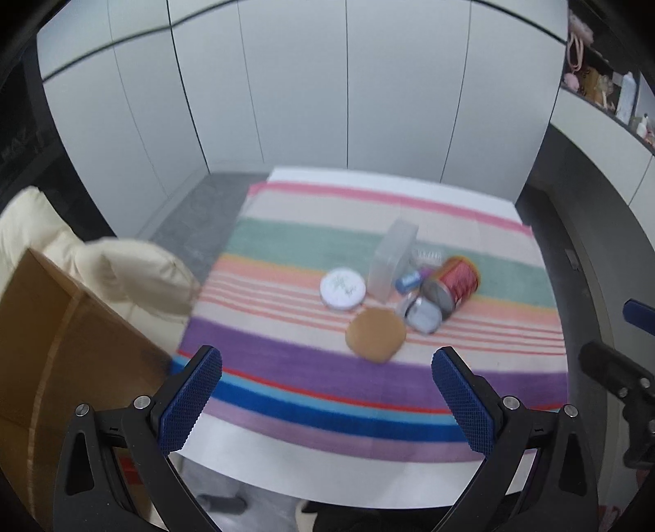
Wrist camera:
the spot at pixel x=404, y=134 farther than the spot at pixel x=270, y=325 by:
65 centimeters
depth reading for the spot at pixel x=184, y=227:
111 centimeters
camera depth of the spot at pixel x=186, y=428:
7 centimeters
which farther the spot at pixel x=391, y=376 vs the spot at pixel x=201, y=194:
the spot at pixel x=201, y=194
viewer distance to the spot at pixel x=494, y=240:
37 centimeters
